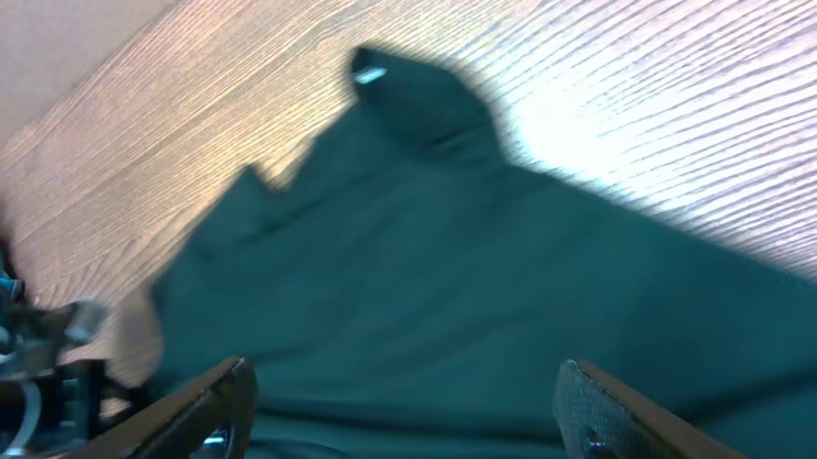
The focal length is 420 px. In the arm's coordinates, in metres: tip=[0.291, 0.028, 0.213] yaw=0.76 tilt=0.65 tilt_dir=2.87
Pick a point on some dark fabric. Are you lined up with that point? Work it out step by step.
Dark fabric: pixel (406, 282)
Going straight down, the gripper lands at: (517, 311)
Offset right in the picture ≈ -0.088 m
Offset up in the picture ≈ 0.020 m
Picture right, in the arm's axes = (cos(yaw), sin(yaw)) = (cos(0.76), sin(0.76)) = (0.725, 0.689)
Picture up, in the arm's axes = (-sin(yaw), cos(yaw)) = (-0.689, 0.725)
Move = offset right × picture right + offset up × picture up = -0.088 × (0.725, 0.689) + 0.020 × (-0.689, 0.725) = (-0.078, -0.046) m
Goal = tip + move = (0.291, 0.028) + (-0.078, -0.046) = (0.213, -0.018) m
Length of the move = √((-0.078)² + (-0.046)²) = 0.091 m
Lined up (within 0.02 m)? 0.091 ≥ 0.02, so no
